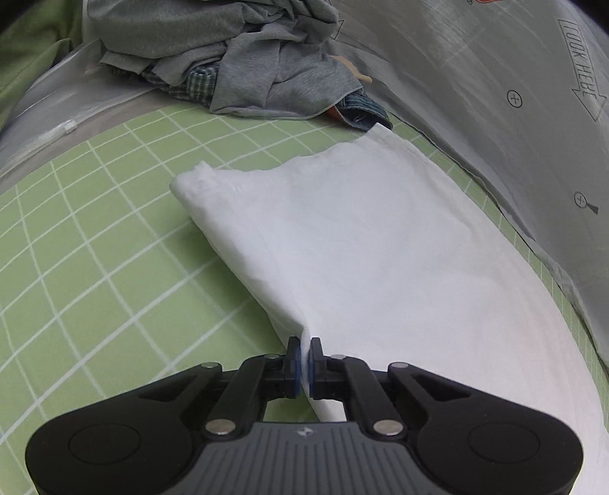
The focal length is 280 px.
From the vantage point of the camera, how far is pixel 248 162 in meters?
0.254

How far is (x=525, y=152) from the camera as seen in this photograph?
0.313 meters

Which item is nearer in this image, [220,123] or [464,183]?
[220,123]

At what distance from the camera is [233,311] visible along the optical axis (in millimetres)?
177

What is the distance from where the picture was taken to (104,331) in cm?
14.6

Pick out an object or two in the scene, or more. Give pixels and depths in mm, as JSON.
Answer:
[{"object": "green gridded mat", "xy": [95, 266], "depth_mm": 164}]

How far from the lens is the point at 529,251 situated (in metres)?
0.354

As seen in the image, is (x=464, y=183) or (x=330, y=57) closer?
(x=330, y=57)

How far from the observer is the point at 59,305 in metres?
0.143

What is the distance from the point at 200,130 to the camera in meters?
0.263

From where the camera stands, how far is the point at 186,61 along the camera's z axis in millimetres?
242

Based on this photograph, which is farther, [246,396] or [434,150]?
[434,150]

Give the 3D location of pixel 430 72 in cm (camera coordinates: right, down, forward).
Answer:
(21.8, -33.9, 34.9)

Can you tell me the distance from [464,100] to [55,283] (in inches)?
22.06

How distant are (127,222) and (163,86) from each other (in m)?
0.222

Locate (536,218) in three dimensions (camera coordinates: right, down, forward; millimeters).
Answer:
(400, -97, 353)

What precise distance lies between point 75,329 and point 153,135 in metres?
0.207

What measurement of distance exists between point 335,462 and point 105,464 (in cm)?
4.9
